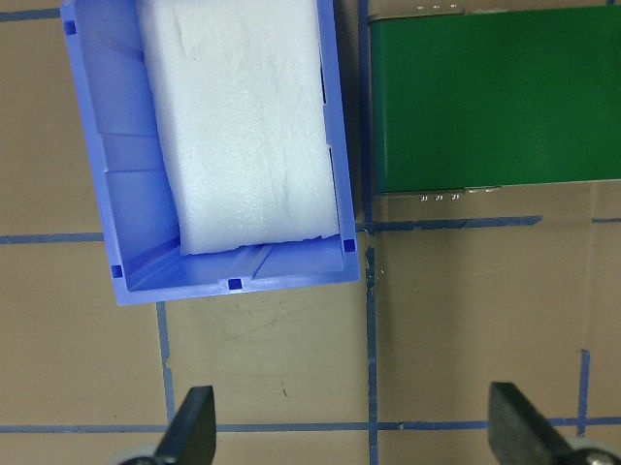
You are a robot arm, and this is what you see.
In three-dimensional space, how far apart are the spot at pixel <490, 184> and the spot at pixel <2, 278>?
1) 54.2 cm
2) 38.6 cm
1) 54.2 cm
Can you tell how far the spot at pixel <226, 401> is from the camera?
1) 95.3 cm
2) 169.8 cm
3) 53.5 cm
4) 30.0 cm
3) 53.5 cm
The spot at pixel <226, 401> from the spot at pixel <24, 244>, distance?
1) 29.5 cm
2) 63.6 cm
1) 29.5 cm
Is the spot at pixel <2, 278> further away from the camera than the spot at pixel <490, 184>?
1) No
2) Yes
2) Yes
